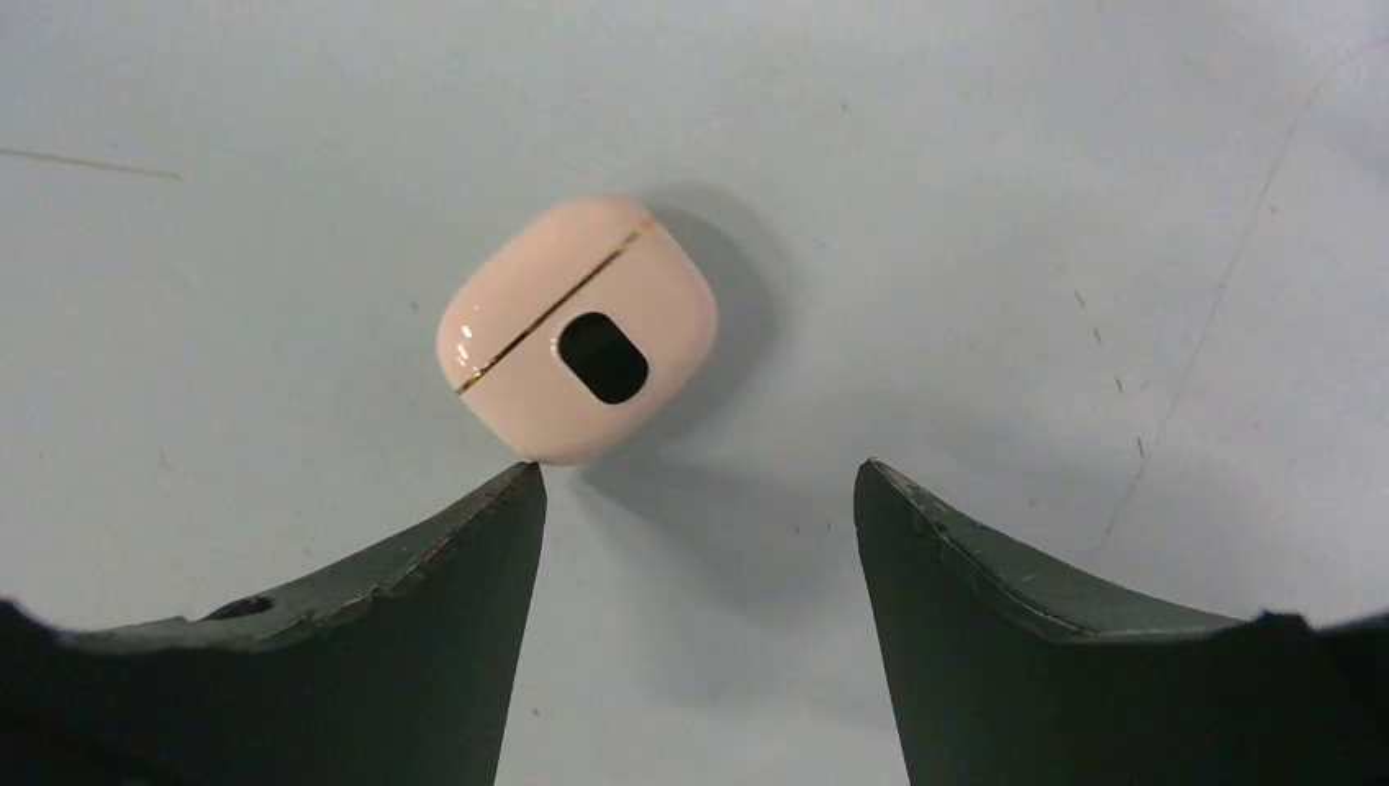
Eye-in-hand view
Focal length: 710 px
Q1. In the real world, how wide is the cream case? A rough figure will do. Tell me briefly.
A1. 5 centimetres wide.

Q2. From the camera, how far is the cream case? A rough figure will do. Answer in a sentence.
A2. It's 13 centimetres away.

